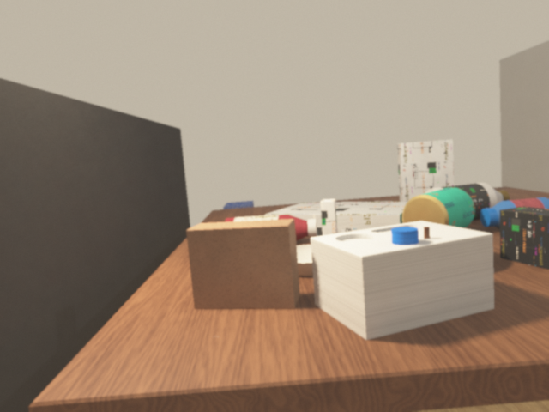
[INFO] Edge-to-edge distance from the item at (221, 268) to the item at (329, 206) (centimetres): 22
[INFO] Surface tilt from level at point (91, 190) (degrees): 90
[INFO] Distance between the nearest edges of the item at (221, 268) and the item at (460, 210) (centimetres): 28
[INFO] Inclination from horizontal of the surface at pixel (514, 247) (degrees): 90
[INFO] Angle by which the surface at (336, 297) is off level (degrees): 90
